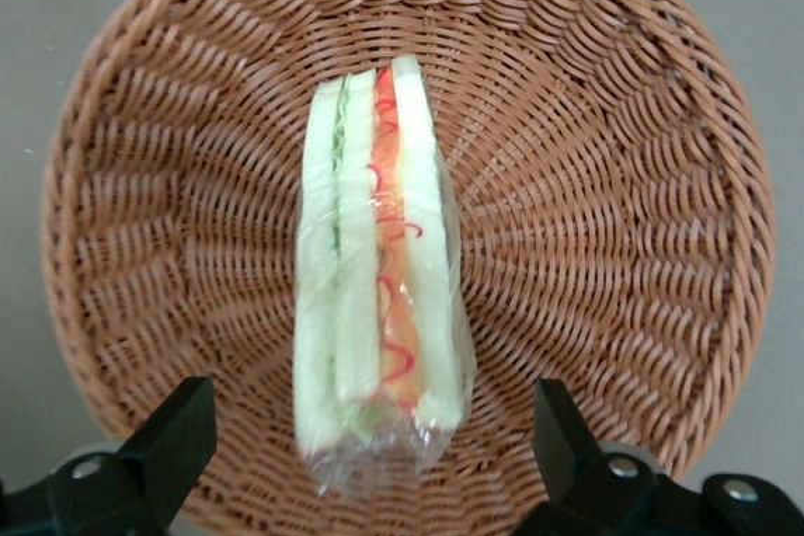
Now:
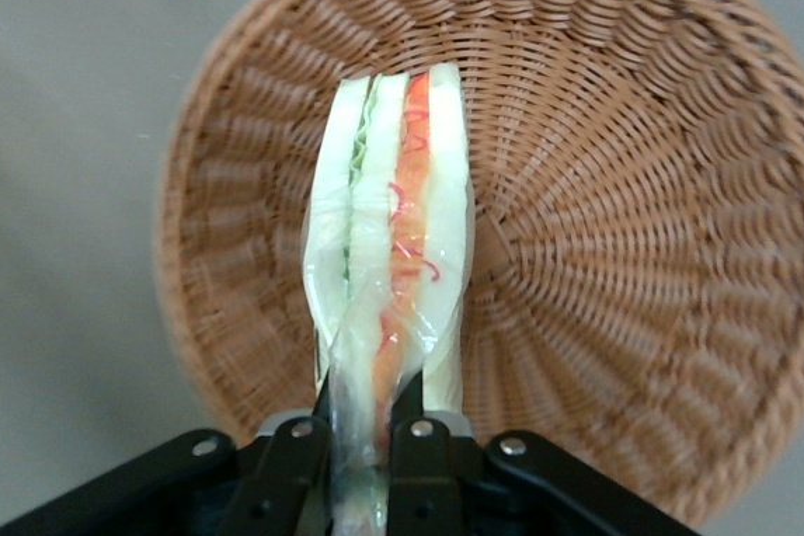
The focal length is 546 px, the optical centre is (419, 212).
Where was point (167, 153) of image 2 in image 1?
[48, 169]
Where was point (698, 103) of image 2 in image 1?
[615, 82]
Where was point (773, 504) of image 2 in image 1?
hidden
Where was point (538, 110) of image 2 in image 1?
[456, 98]
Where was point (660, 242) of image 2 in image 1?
[589, 227]
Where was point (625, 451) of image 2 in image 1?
hidden
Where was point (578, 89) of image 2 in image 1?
[496, 74]
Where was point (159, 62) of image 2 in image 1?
[39, 68]
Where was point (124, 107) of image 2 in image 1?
[1, 120]
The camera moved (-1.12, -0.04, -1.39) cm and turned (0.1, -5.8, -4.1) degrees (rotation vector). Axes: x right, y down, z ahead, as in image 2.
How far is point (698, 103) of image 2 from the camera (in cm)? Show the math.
Match in image 1: (615, 82)
Lens distortion: small
With the camera's turn undone = (615, 82) rotated by (-0.1, 5.8, 4.1) degrees = (689, 94)
Shift in x = 689 - 698 = -9 px, too small to triangulate
Depth by eye ≈ 23.5 cm
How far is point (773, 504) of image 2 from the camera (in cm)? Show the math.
Match in image 1: hidden, so can't triangulate
Depth by eye ≈ 28.2 cm
